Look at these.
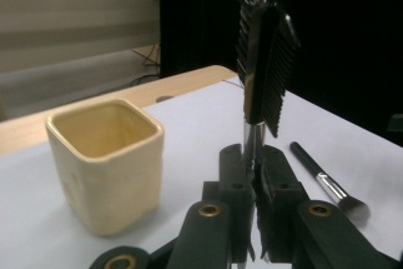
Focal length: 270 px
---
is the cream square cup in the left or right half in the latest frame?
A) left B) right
A)
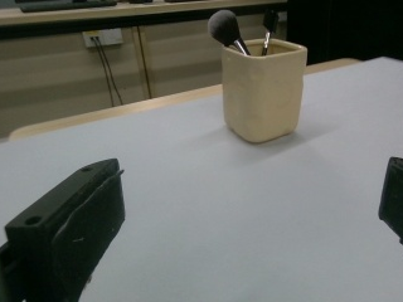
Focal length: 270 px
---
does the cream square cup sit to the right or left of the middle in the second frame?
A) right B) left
A)
